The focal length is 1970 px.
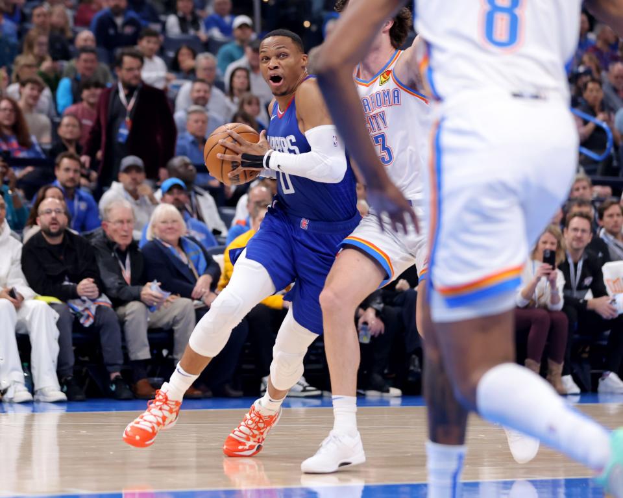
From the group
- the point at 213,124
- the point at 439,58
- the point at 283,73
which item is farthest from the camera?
the point at 213,124

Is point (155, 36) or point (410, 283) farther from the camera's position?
point (155, 36)

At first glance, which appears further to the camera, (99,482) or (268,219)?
(268,219)

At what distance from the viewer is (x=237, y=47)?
90.7 ft

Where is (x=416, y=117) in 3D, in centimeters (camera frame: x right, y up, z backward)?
(48, 60, -896)

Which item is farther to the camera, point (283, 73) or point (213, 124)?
point (213, 124)

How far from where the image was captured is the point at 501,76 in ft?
14.7

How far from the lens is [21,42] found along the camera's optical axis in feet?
84.6

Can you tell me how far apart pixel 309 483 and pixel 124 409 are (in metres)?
6.51

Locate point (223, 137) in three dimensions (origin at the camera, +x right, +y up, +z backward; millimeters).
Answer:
(-436, 553, -9781)

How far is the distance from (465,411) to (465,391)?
0.83 metres

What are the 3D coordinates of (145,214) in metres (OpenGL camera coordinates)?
(-1.60, 0.33, -18.92)

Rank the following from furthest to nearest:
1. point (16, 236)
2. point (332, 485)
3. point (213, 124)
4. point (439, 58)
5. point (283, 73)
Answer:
point (213, 124) > point (16, 236) > point (283, 73) > point (332, 485) > point (439, 58)

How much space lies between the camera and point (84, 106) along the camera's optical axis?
2158 centimetres

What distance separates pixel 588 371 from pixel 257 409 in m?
9.65

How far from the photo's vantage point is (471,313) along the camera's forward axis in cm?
433

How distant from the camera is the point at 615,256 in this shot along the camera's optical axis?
19141 millimetres

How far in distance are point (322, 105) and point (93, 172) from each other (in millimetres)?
11042

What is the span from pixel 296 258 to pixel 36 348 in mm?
6216

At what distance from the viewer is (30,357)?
15585 millimetres

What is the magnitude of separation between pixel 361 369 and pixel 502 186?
44.2 feet

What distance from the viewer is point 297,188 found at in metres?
9.36

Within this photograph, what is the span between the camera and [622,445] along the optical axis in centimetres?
388
